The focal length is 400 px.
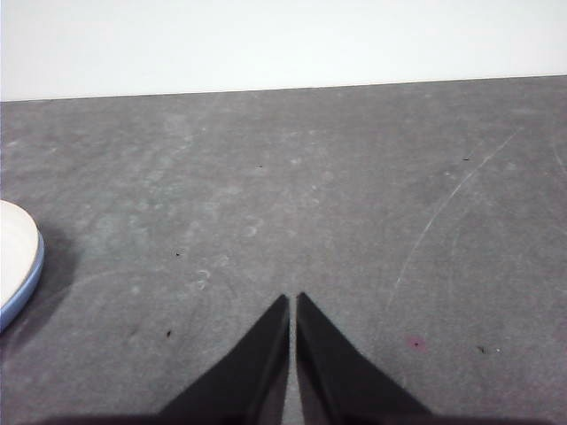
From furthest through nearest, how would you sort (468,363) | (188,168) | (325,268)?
(188,168)
(325,268)
(468,363)

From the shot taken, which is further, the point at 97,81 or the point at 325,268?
the point at 97,81

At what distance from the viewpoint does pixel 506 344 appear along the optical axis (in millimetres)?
245

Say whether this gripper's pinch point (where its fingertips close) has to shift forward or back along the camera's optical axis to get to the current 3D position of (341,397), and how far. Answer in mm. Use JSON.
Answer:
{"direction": "back", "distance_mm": 53}

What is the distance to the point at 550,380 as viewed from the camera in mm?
224

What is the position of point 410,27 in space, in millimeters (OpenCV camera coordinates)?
(188, -290, 630)

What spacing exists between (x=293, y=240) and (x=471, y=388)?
0.171 metres

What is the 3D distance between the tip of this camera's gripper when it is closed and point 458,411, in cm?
14.7

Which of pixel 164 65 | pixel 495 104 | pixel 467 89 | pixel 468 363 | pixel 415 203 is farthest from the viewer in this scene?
pixel 164 65

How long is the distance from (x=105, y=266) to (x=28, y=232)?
6.5cm

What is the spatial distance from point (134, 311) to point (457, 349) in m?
0.217

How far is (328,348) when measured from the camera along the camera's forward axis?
0.088 meters

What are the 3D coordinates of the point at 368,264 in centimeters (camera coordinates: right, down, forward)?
(6.1, 4.2, 31.2)

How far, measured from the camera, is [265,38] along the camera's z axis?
2.133 feet

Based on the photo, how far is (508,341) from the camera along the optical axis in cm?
24.7

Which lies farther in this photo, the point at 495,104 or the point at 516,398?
the point at 495,104

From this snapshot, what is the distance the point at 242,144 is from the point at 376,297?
0.993 ft

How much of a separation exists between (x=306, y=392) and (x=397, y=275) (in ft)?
0.691

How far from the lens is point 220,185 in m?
0.431

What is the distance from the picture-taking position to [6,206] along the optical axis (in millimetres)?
343

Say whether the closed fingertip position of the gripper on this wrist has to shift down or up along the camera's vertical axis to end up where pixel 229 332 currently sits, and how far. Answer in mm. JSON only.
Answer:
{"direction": "down", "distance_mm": 51}

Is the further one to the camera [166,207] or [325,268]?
[166,207]

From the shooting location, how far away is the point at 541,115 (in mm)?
531

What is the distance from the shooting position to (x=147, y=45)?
2.183ft

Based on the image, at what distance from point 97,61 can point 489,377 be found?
0.725 metres

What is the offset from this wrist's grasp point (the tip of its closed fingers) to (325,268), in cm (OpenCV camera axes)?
(2.6, 1.5, 18.8)

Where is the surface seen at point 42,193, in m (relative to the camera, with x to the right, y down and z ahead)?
(-0.272, -0.020, 0.442)
